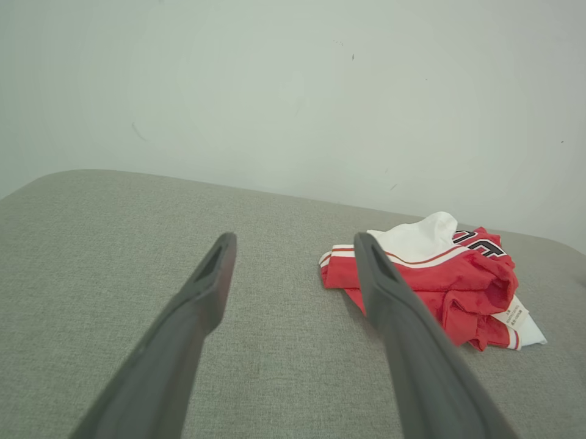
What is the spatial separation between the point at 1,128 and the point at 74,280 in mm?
539

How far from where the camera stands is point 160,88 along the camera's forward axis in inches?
21.49

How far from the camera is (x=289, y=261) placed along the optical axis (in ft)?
1.076

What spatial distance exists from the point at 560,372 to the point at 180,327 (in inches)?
14.99

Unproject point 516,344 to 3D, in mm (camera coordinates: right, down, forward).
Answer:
(220, 123, 290)

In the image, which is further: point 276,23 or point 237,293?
point 276,23

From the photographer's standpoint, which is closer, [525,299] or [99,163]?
[525,299]

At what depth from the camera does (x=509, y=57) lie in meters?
0.577

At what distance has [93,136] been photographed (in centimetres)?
57.6

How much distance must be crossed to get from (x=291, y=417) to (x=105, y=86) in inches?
24.22

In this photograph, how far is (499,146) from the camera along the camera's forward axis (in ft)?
2.189

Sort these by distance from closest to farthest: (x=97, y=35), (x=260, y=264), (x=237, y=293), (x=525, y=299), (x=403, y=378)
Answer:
(x=403, y=378)
(x=237, y=293)
(x=260, y=264)
(x=525, y=299)
(x=97, y=35)

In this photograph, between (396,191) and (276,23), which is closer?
(276,23)

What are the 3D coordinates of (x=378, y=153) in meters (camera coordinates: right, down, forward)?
(0.187, -0.144, 0.649)

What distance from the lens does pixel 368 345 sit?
258 mm

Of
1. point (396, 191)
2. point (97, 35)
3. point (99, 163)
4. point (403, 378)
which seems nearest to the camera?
point (403, 378)

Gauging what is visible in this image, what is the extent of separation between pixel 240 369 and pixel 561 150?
87.2 centimetres

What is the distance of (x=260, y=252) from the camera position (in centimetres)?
33.0

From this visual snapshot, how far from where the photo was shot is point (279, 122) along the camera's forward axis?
597 millimetres

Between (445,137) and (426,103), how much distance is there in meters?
0.091

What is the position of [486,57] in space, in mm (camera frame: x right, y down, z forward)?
(385, -325, 573)

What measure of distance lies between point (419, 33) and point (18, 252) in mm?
683

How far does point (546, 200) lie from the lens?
2.470ft
